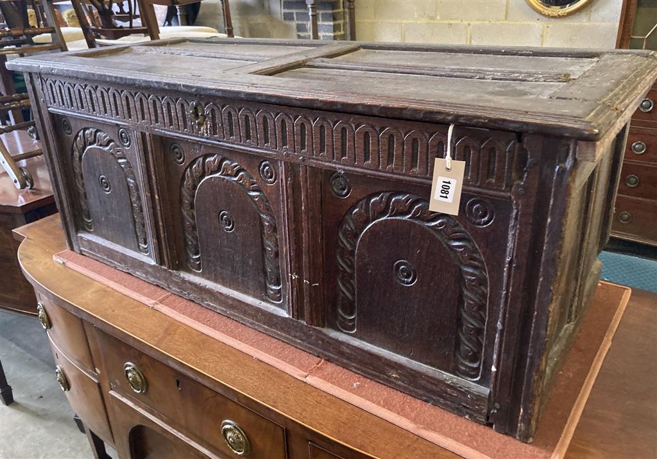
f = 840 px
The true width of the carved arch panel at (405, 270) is 0.9 feet.
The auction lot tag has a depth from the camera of 4.0 feet.
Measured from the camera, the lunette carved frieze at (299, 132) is 4.4 feet away.
